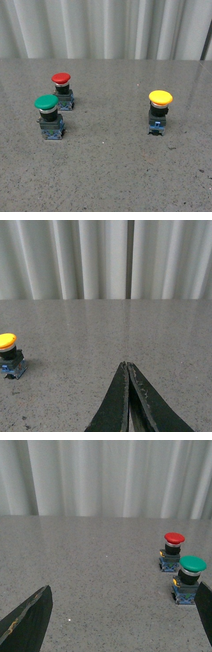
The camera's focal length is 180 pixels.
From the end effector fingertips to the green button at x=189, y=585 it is 216 mm.
